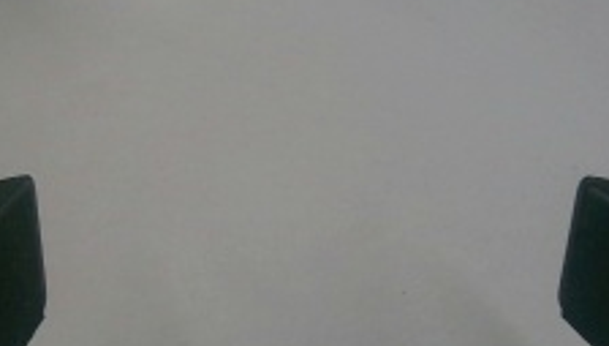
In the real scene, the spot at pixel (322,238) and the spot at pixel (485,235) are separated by 54 mm, point to point.
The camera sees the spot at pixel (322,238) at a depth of 197 mm.
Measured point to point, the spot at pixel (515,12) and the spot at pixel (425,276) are 188 mm apart.
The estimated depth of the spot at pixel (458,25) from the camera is 307 mm.
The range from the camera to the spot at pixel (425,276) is 189 mm.
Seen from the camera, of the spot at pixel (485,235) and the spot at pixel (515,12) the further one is the spot at pixel (515,12).
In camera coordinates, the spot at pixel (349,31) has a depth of 297 mm.
